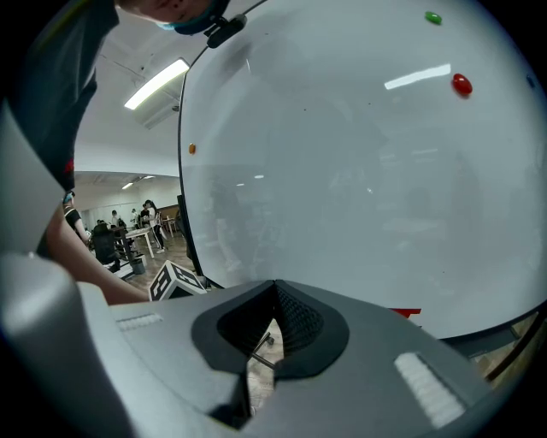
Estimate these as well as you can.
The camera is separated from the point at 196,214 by thirty-nine centimetres.
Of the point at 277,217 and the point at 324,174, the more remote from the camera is the point at 277,217.
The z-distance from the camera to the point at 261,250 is twenty-six centimetres.
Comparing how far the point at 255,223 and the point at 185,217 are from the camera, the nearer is the point at 255,223.
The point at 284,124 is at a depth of eighteen centimetres.
